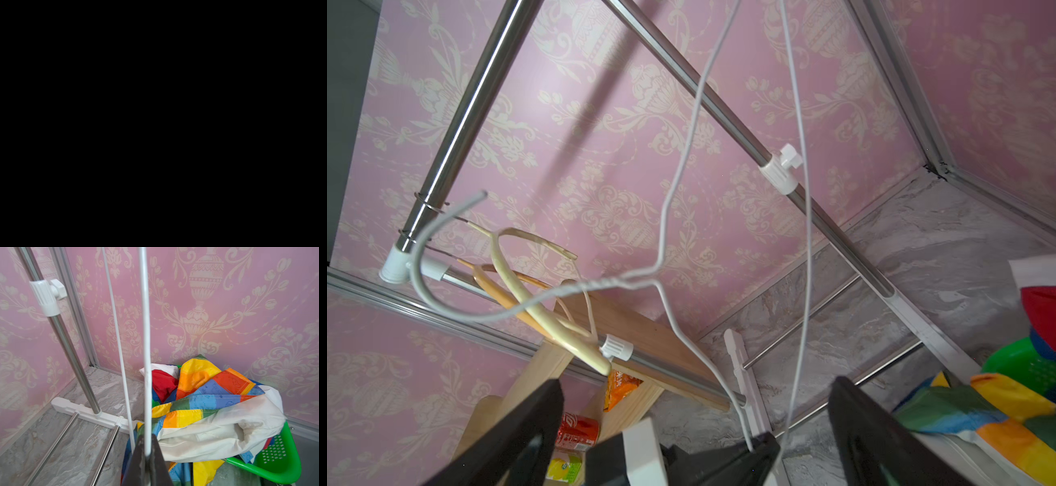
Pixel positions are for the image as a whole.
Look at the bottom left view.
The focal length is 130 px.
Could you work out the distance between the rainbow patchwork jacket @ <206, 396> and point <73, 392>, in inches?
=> About 20.7 in
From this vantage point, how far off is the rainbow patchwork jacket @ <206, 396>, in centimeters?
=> About 32.1 cm
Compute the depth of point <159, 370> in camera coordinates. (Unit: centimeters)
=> About 41.6 cm
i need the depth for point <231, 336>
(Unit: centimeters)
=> About 42.7 cm
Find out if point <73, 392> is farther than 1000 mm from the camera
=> Nope
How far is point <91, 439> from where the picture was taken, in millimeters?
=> About 420 mm
